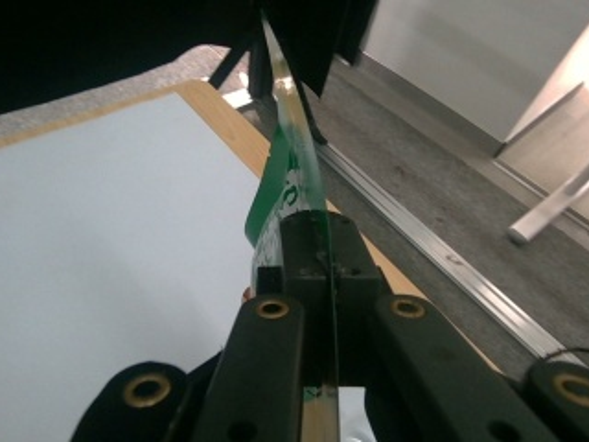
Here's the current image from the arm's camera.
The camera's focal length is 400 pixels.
the spot at (516, 80) or the spot at (505, 323) nearer camera: The spot at (505, 323)
Euclidean the spot at (24, 232)–the spot at (330, 306): 16.1 inches
the spot at (24, 232) observed depth: 15.1 inches
